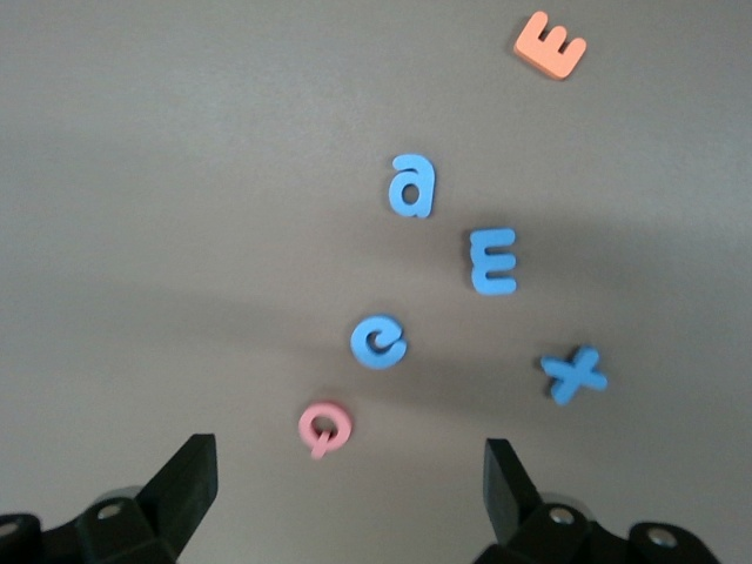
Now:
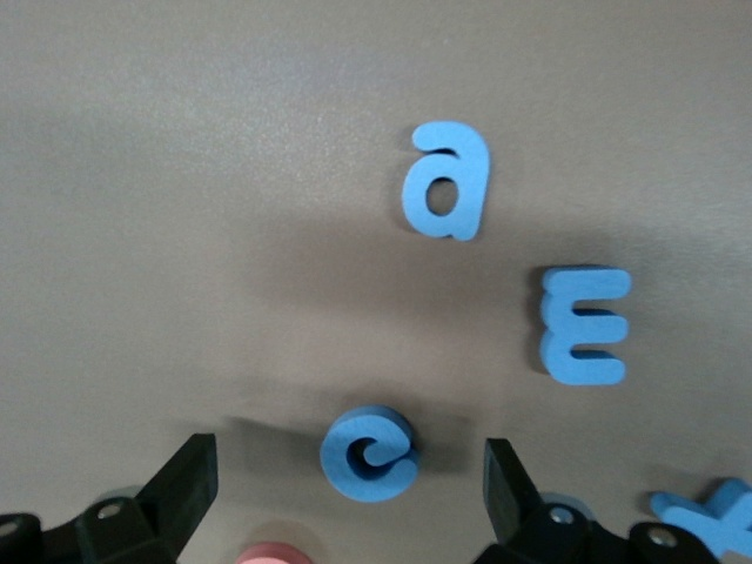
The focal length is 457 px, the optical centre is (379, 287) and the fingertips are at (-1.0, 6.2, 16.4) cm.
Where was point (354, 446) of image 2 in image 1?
[369, 336]
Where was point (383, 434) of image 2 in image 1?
[386, 327]
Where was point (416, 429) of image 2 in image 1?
[404, 325]
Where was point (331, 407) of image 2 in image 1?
[355, 315]
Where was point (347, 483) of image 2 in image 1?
[366, 358]
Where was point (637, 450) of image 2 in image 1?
[529, 331]
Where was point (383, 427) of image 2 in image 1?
[385, 324]
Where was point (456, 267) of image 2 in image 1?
[421, 232]
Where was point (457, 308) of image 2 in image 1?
[423, 255]
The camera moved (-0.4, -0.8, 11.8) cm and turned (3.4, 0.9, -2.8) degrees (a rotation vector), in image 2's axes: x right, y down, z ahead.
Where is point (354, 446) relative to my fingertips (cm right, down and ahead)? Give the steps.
Same point in image 1: (369, 336)
Lens distortion: small
Corrected for the turn = (369, 336) rotated by (-3.4, -0.9, 2.8) degrees = (359, 363)
Disparity in y = 363 − 446 = -83 px
Pixels from centre = 363 − 287 = 76 px
Depth = (focal length × move down − pixels from centre × move ahead) ÷ disparity = (457 × (-0.8) − 76 × 11.8) ÷ (-83) = (-365.6 − 896.8) ÷ (-83) = -1262.4 ÷ (-83) = 15.2 cm
Right of the camera = (x − centre x) × depth ÷ focal length = (354 − 379) × 15.2 ÷ 457 = -0.8 cm
Down from the camera = (y − centre y) × depth ÷ focal length = (446 − 287) × 15.2 ÷ 457 = 5.3 cm
From the fingertips = (right, down, depth) − fingertips = (-0.8, 5.3, 15.2) − (-1.0, 6.2, 16.4) = (0.2, -0.9, -1.2) cm
Is that point where the fingertips would close? yes
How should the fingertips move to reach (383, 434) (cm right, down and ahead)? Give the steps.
Same point in image 1: (386, 327)
Lens distortion: small
Corrected for the turn = (386, 327) rotated by (-3.4, -0.9, 2.8) degrees = (376, 355)
Disparity in y = 355 − 434 = -79 px
Pixels from centre = 355 − 287 = 68 px
Depth = (focal length × move down − pixels from centre × move ahead) ÷ disparity = (457 × (-0.8) − 68 × 11.8) ÷ (-79) = (-365.6 − 802.4) ÷ (-79) = -1168 ÷ (-79) = 14.8 cm
Right of the camera = (x − centre x) × depth ÷ focal length = (383 − 379) × 14.8 ÷ 457 = 0.1 cm
Down from the camera = (y − centre y) × depth ÷ focal length = (434 − 287) × 14.8 ÷ 457 = 4.8 cm
From the fingertips = (right, down, depth) − fingertips = (0.1, 4.8, 14.8) − (-1.0, 6.2, 16.4) = (1.1, -1.4, -1.6) cm
Is that point where the fingertips would close? maybe
